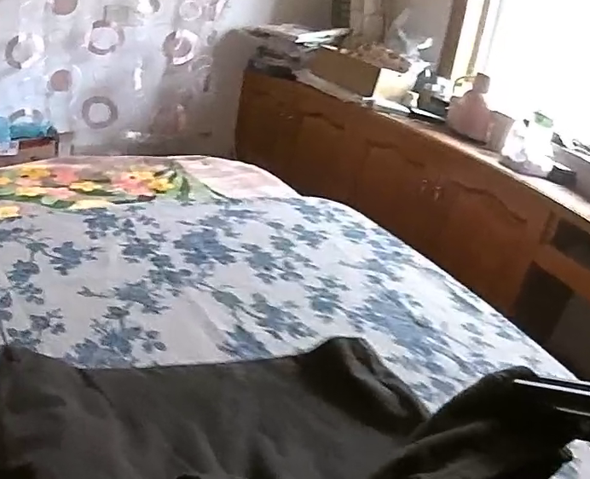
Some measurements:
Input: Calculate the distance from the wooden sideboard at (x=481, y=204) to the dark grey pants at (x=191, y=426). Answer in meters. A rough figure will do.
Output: Somewhere around 1.41 m.
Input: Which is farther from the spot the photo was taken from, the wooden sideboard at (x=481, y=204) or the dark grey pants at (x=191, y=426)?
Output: The wooden sideboard is more distant.
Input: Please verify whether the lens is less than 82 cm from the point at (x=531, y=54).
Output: Nope
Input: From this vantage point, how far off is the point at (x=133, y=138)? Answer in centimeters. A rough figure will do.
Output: It's about 211 cm away.
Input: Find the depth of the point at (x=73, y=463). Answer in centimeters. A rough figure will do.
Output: Looks like 18 cm.
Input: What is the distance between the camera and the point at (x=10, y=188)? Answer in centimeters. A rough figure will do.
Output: Maybe 111 cm.
